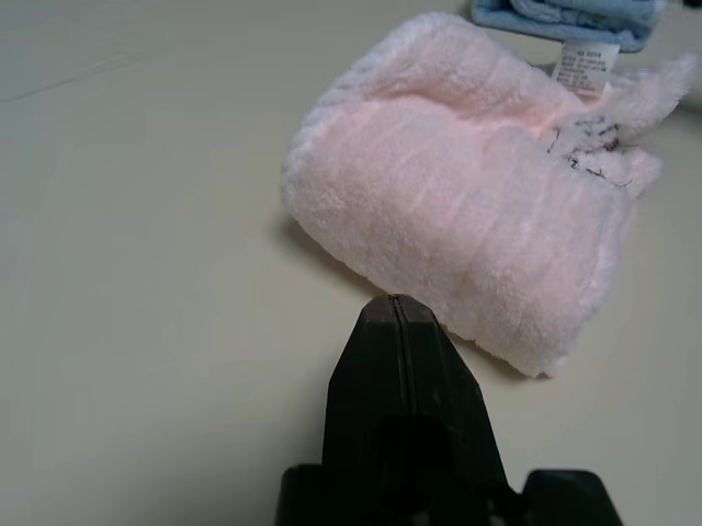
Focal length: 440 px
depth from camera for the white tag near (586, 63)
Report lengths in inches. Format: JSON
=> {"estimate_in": 8.7}
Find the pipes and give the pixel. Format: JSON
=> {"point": null}
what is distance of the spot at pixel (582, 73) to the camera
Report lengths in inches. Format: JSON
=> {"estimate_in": 8.8}
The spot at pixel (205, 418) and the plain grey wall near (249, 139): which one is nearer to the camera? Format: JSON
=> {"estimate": null}
